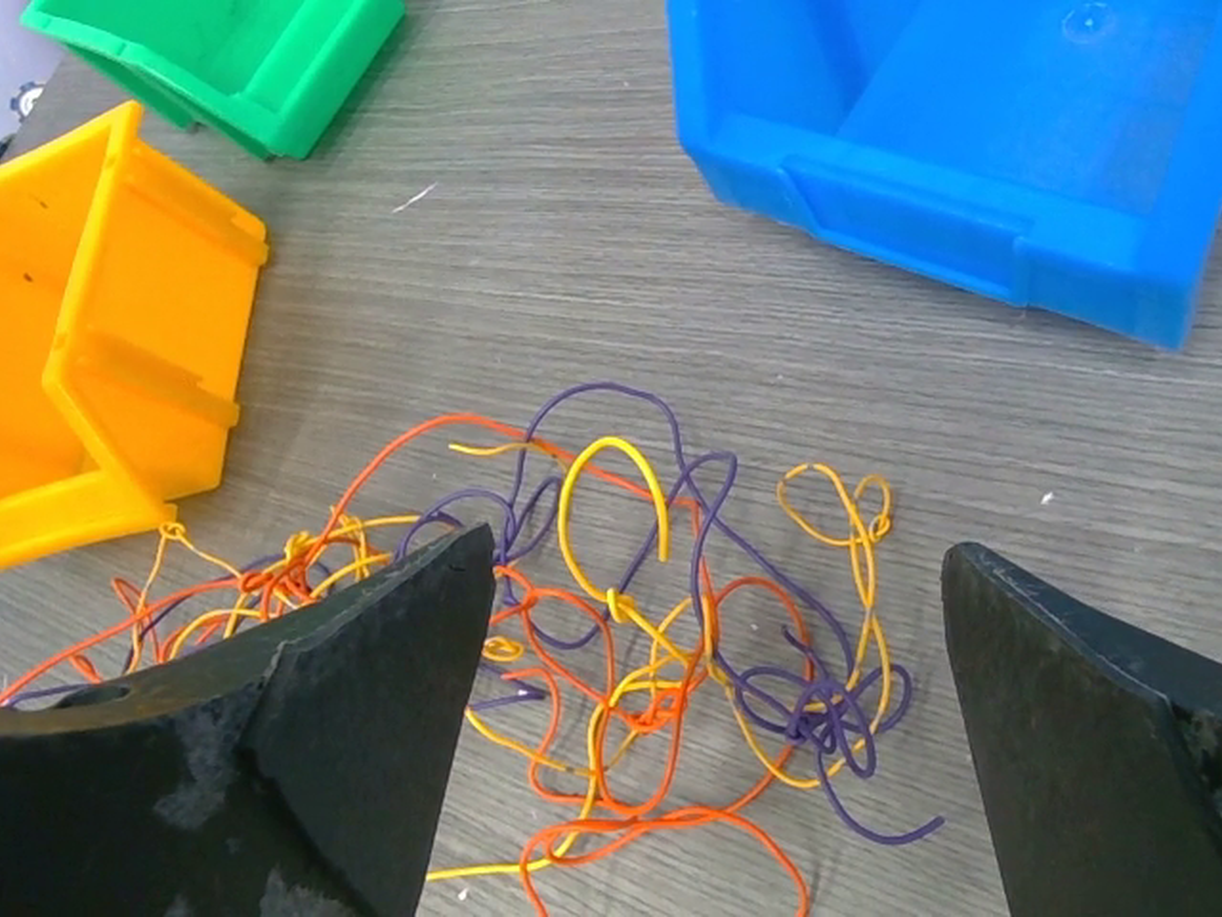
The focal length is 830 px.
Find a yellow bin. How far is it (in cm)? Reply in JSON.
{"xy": [98, 256], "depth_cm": 32.4}
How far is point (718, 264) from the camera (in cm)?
30.2
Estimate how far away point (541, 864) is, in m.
0.247
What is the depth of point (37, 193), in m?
0.386
